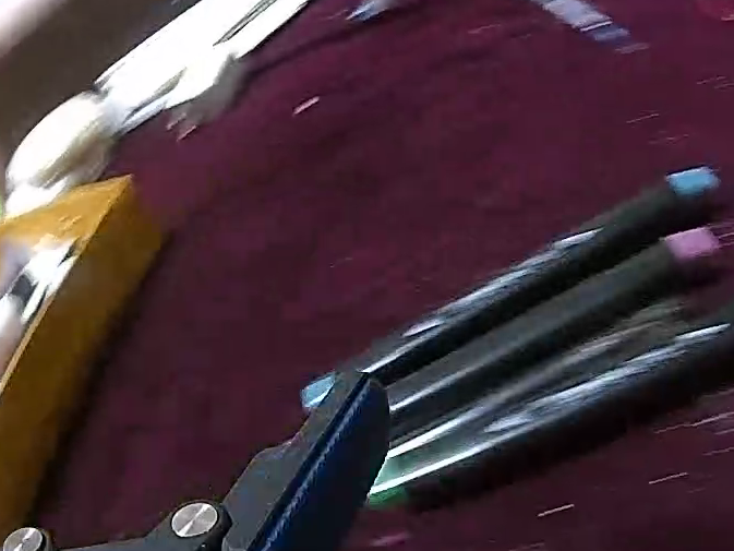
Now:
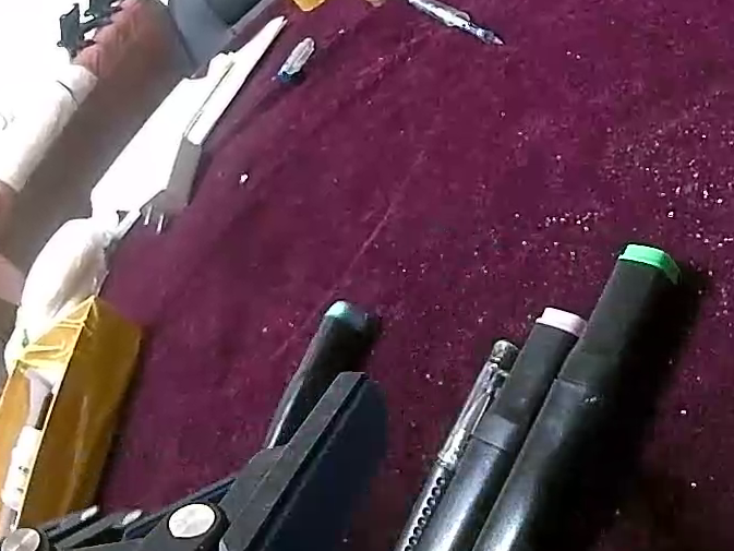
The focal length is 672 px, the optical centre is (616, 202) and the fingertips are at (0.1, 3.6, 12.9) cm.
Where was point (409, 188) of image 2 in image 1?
[530, 162]
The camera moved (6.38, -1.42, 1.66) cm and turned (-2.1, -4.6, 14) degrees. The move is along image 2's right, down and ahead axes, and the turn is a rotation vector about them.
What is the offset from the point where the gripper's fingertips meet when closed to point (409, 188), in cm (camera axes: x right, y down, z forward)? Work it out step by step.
Match in image 1: (530, 162)
Lens distortion: small
Corrected for the turn = (530, 162) rotated by (2.1, 4.6, -14) degrees = (574, 153)
Shift in x = 574 − 409 = 165 px
Pixels from centre = 574 − 616 = -42 px
Depth = (focal length × move right − pixels from centre × move ahead) ÷ shift = (672 × 6.38 − (-42) × 1.66) ÷ 165 = (4287.36 − (-69.72)) ÷ 165 = 4357.08 ÷ 165 = 26.4 cm
Right of the camera ≈ -8.4 cm
Down from the camera ≈ -0.6 cm
From the fingertips = (right, down, depth) − fingertips = (-8.4, -0.6, 26.4) − (0.1, 3.6, 12.9) = (-8.5, -4.2, 13.5) cm
If I closed now, would that point be between the fingertips? no
